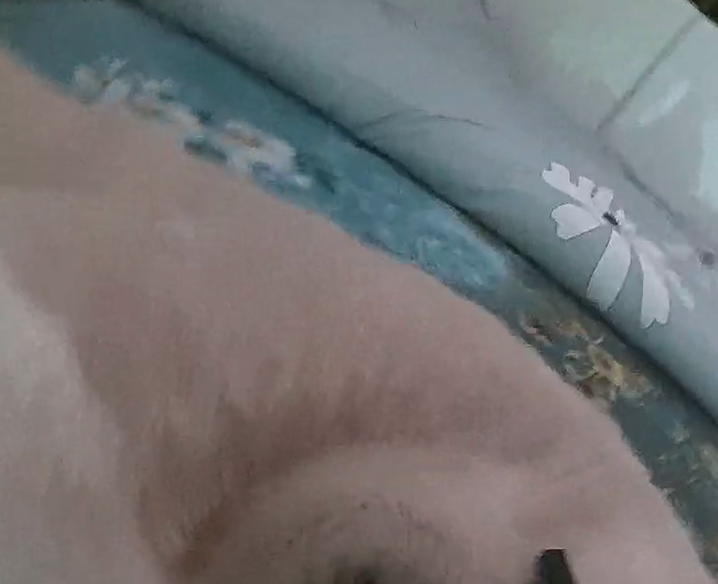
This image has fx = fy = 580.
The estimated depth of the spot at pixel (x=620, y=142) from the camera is 1.576 metres.
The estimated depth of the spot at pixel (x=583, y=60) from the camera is 1.569 metres.
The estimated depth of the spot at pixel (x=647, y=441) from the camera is 0.299 metres.
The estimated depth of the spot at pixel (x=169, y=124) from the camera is 0.339 metres.
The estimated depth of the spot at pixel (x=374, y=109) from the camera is 0.493 metres.
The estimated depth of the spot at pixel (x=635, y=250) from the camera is 0.438 metres.
